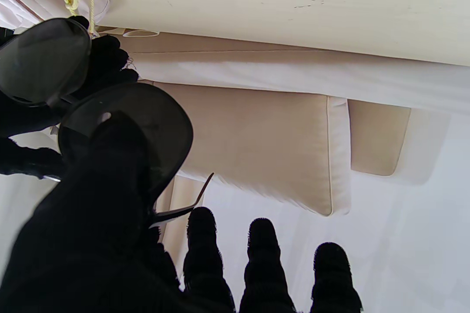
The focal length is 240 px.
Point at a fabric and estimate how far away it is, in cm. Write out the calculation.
Position in the image: (271, 144)
Edges: (248, 190), (256, 90)
Size in pixels = sqrt((256 - 248)^2 + (190 - 90)^2) = 100 px
Actual size ≈ 20.6 cm
Depth = focal length * actual size / size in pixels = 240 * 20.6 / 100 = 49.4 cm
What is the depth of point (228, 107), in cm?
50.4
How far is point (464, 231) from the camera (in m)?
0.368
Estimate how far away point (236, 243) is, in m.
0.546
